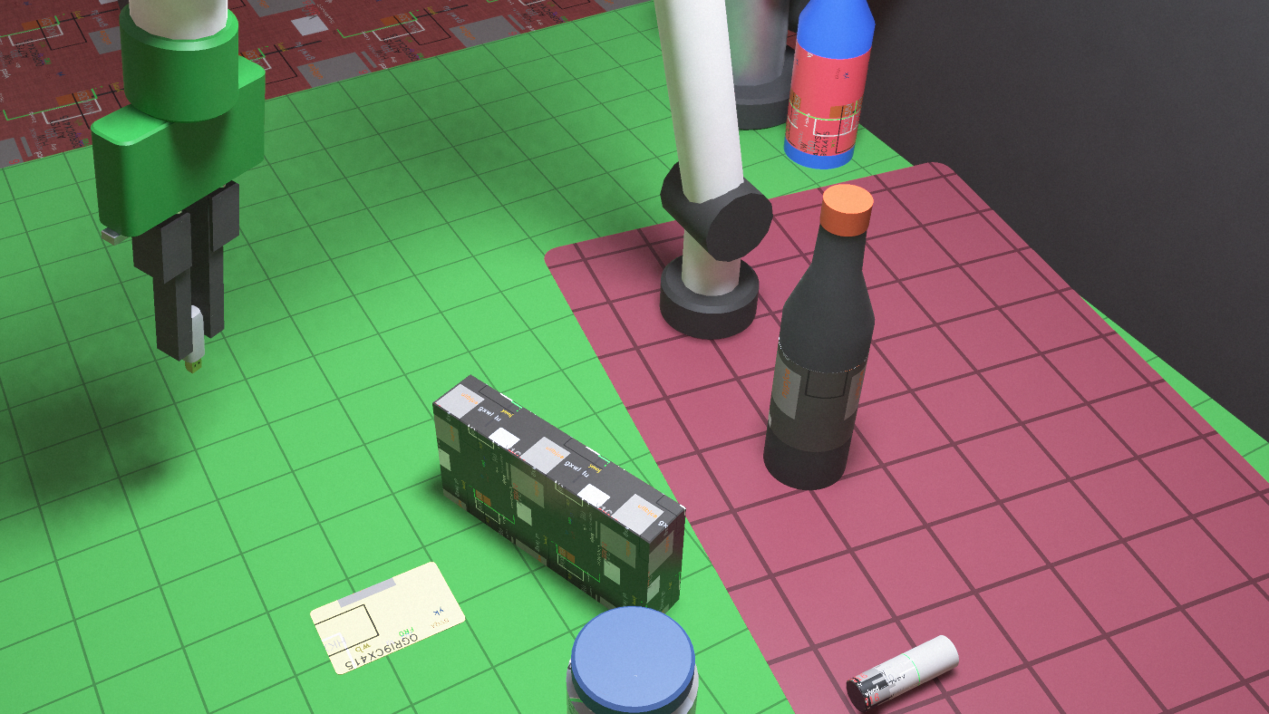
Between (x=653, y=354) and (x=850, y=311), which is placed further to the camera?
(x=653, y=354)

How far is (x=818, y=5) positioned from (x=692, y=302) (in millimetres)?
307

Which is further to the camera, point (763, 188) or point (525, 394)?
point (763, 188)

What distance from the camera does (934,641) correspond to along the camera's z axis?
77.5 cm

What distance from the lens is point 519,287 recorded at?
1.046m

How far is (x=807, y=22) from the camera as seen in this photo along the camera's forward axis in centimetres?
110.2

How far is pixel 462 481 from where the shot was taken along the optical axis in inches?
33.38

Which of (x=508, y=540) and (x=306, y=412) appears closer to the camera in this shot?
(x=508, y=540)

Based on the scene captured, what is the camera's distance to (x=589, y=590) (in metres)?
0.814

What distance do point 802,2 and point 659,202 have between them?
0.797ft

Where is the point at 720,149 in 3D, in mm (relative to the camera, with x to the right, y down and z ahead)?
(61, -147, 889)

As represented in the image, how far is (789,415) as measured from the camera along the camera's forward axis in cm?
84.9

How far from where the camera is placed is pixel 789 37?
263.6cm

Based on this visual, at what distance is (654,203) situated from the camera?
113.7cm

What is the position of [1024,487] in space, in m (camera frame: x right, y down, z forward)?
(0.278, 0.093, 0.896)

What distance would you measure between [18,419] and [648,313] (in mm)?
482

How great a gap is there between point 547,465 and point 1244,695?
1.484 feet
